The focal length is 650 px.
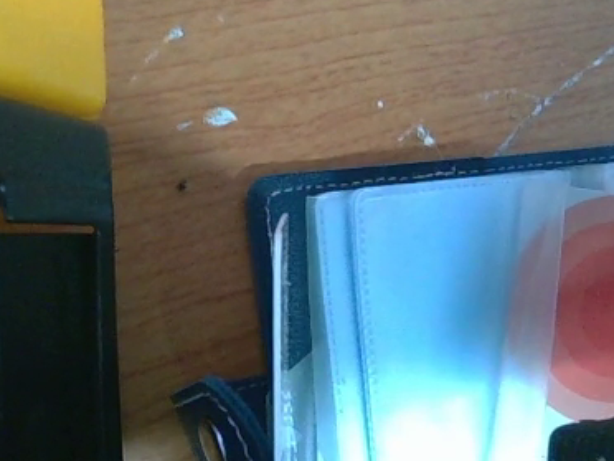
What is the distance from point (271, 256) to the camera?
132 millimetres

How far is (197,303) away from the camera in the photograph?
131 mm

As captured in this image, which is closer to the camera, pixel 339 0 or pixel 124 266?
pixel 124 266

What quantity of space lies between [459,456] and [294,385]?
0.131ft

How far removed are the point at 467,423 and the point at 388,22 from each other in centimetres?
9.1

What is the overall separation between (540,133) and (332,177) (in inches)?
2.45

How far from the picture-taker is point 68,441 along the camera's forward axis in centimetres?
8.5

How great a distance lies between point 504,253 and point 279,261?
49 mm

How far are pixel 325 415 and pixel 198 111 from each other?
0.07 metres

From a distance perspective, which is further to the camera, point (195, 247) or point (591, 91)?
point (591, 91)

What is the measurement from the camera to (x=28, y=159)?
7.6 centimetres

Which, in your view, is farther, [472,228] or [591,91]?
[591,91]

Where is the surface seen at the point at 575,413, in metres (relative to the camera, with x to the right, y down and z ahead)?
(0.060, 0.041, 0.146)

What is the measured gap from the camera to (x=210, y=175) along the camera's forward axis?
0.13m

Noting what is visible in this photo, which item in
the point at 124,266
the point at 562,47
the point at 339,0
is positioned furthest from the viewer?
the point at 562,47

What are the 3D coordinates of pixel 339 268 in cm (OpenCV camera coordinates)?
(0.6, 0.8, 13.2)

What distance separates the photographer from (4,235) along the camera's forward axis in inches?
3.03

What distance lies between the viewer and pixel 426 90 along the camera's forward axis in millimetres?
155

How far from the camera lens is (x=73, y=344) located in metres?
0.09

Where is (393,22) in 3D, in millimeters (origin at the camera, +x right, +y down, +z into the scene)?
(19, -46, 152)

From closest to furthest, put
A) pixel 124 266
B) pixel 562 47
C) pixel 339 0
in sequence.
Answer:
pixel 124 266 < pixel 339 0 < pixel 562 47

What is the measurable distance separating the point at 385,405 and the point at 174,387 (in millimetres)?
44

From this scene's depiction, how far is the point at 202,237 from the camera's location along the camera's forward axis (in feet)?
0.43
